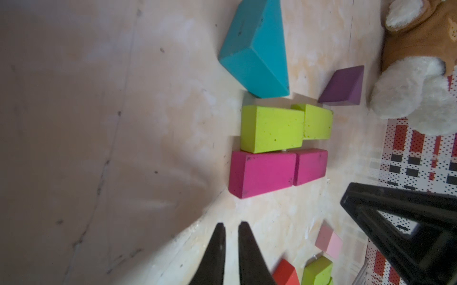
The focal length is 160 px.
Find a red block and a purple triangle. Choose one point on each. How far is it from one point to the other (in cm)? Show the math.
Red block: pixel (284, 275), depth ≈ 16.3 cm
Purple triangle: pixel (341, 93), depth ≈ 17.1 cm
Offset across the image ≈ 18.7 cm
Depth offset = 17.1 − 16.3 = 0.8 cm
Total distance = √(offset across the image² + depth offset²) = √(18.7² + 0.8²) = 18.7 cm
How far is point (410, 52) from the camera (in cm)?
27.6
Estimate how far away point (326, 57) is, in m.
0.181
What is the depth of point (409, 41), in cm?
27.7
